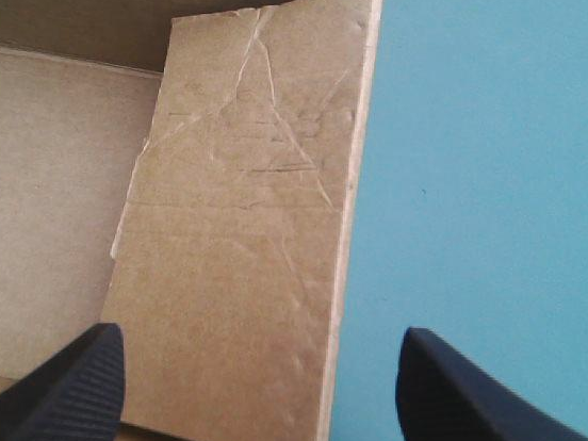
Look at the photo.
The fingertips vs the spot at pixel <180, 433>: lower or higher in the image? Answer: Higher.
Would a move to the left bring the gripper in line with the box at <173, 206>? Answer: Yes.
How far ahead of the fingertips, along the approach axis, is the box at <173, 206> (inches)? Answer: Around 3.3 inches.
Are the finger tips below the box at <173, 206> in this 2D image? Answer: Yes.
